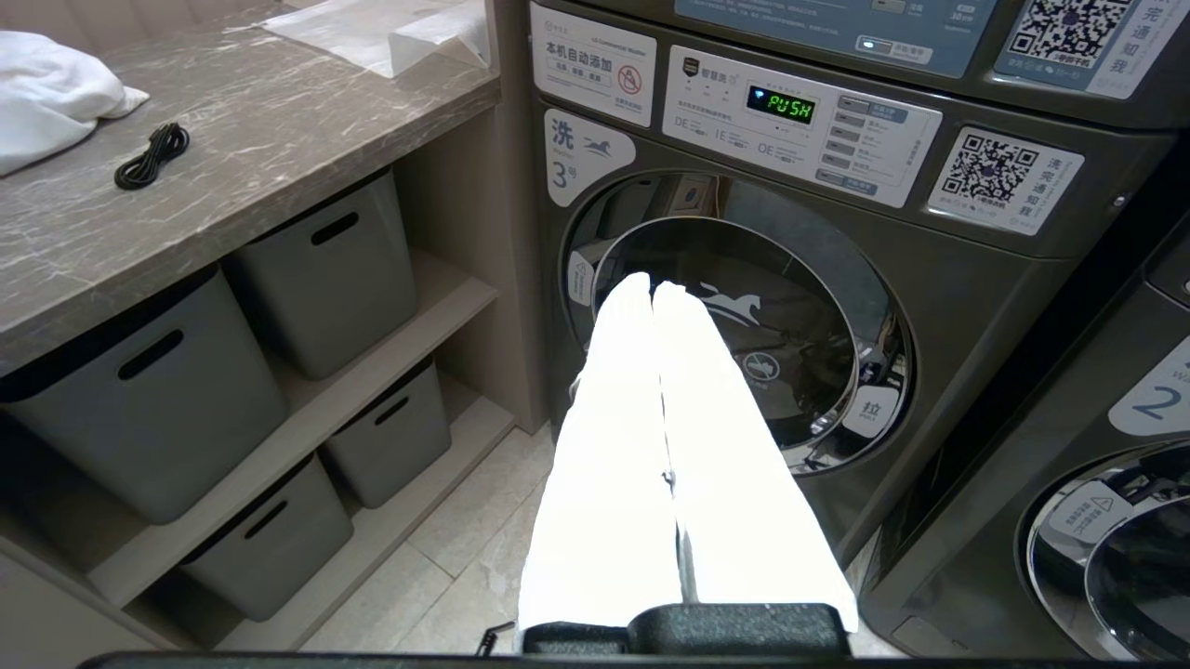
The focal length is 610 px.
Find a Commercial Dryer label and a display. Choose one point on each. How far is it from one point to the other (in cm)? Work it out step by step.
Commercial Dryer label: pixel (592, 59), depth ≈ 71.8 cm
Display: pixel (774, 103), depth ≈ 62.0 cm
Difference across the image ≈ 20.7 cm
Depth difference = 71.8 - 62.0 = 9.8 cm
Straight-line distance = √(difference across the image² + depth difference²) = √(20.7² + 9.8²) = 22.9 cm
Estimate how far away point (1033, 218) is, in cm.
56.7
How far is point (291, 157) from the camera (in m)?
0.680
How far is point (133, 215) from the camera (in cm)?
60.5
